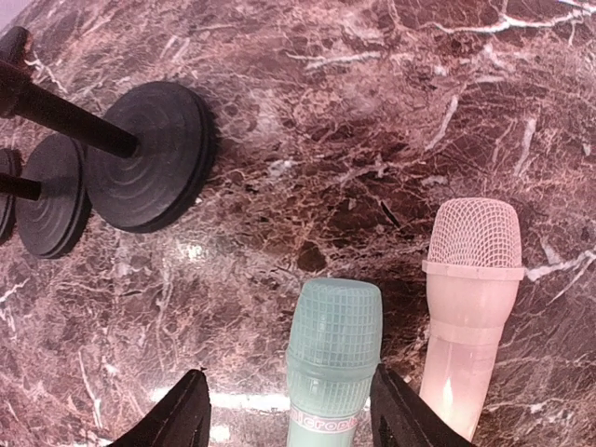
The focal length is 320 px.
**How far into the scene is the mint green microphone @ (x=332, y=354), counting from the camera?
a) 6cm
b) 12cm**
b)

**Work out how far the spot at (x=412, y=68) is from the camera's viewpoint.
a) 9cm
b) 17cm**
b)

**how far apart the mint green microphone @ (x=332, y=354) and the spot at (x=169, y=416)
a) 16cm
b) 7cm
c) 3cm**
b)

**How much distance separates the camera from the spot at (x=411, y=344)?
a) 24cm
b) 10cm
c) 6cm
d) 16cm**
d)

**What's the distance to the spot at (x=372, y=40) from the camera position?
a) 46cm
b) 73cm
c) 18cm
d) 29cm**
c)

